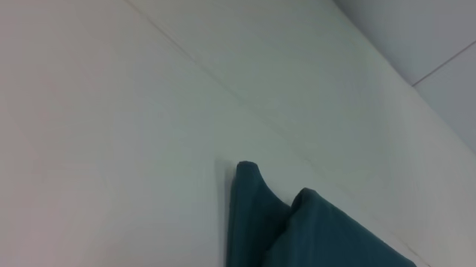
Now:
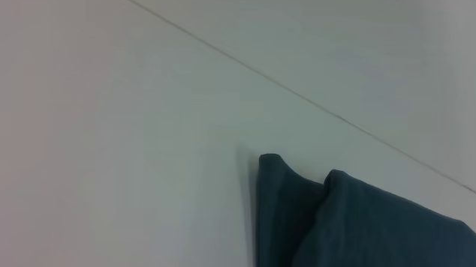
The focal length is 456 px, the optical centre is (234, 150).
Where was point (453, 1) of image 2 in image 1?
[399, 96]
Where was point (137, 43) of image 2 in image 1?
[134, 41]
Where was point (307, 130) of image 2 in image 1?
[277, 159]
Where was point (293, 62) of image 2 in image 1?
[269, 100]
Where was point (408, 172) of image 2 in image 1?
[361, 220]
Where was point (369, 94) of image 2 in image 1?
[330, 146]
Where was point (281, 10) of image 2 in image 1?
[260, 57]
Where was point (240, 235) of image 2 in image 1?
[212, 230]
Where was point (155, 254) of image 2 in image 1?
[132, 225]
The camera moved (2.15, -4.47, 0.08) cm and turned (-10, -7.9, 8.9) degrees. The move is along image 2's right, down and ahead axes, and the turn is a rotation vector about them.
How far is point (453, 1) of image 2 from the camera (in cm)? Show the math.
Match in image 1: (399, 96)
Lens distortion: small
Without the rotation = (399, 96) rotated by (10, 7.9, -8.9) degrees = (465, -27)
Parallax in y = -27 - 1 = -28 px
Pixels from centre = -27 - 150 = -177 px
Depth = (focal length · move down - pixels from centre · move ahead) / parallax = (456 · (-4.47) - (-177) · 0.08) / (-28) = (-2038.32 - (-14.16)) / (-28) = -2024.16 / (-28) = 72.3 cm
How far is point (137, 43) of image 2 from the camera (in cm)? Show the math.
Match in image 1: (134, 41)
Lens distortion: small
Without the rotation = (134, 41) rotated by (10, 7.9, -8.9) degrees = (172, -31)
Parallax in y = -31 - 43 = -74 px
Pixels from centre = -31 - 150 = -181 px
Depth = (focal length · move down - pixels from centre · move ahead) / parallax = (456 · (-4.47) - (-181) · 0.08) / (-74) = (-2038.32 - (-14.48)) / (-74) = -2023.84 / (-74) = 27.3 cm
